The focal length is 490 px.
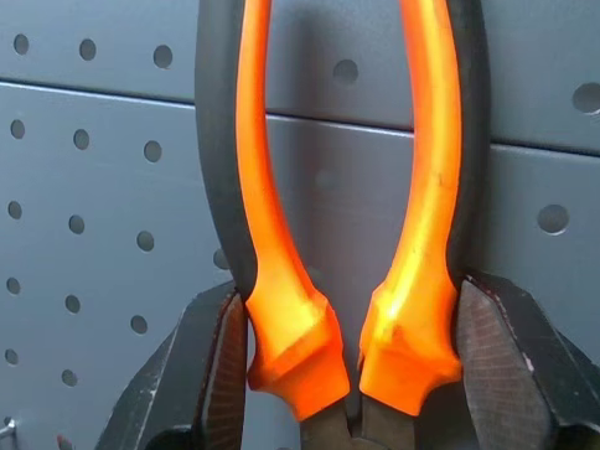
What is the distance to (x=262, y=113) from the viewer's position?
87mm

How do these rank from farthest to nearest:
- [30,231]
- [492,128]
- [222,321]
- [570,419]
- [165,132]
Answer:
[30,231]
[165,132]
[492,128]
[222,321]
[570,419]

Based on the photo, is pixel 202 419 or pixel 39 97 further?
pixel 39 97

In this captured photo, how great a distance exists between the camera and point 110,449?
60 mm

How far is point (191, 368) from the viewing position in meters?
0.069

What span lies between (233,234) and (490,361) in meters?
0.049

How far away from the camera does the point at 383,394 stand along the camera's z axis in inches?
3.54

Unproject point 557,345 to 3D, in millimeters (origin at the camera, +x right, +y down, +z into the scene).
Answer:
(38, 18, 70)

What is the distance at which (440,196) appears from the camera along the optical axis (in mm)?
86

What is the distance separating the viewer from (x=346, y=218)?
0.113 metres

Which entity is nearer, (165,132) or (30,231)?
(165,132)

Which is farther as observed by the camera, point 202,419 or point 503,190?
point 503,190

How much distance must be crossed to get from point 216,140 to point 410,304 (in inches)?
1.77

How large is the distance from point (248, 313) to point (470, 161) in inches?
1.92

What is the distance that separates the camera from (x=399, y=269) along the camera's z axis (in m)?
0.088

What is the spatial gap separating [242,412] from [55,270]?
92 mm

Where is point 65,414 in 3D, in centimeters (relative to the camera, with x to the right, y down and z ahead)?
(-7.6, 6.1, 15.5)

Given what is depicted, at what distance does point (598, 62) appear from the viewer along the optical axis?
3.69 inches

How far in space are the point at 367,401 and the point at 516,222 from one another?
1.89 inches

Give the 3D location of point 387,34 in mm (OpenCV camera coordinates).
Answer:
(19, -41, 106)

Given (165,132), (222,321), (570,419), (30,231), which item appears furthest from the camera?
(30,231)

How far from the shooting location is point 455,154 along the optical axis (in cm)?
8.5

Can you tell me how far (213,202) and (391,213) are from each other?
1.64 inches
